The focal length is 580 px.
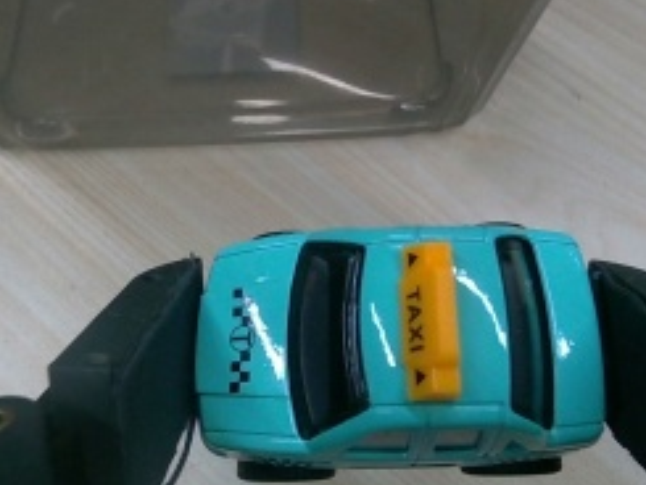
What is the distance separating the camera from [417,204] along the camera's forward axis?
0.204m

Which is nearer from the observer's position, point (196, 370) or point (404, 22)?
point (196, 370)

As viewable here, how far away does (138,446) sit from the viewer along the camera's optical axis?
68 mm

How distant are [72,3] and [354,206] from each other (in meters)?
0.144

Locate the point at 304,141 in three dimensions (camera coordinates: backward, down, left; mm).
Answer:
(-214, -38, 6)

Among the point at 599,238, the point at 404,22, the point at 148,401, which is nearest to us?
the point at 148,401

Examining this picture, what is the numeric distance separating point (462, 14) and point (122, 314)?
20.6 centimetres

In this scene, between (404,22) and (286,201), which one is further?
(404,22)

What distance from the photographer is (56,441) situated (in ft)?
0.213

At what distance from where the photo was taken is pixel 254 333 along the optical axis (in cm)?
8.0

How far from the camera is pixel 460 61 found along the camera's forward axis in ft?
0.739

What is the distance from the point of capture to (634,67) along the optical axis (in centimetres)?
22.5

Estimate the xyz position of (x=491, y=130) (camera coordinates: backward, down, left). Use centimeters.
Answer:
(-21.5, -4.2, -6.4)

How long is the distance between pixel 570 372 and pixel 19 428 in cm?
6.8

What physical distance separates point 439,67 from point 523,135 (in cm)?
4.3

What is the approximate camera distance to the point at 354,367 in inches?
2.99

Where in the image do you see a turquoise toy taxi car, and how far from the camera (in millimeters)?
(399, 343), 75 millimeters

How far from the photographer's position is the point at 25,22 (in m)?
0.234
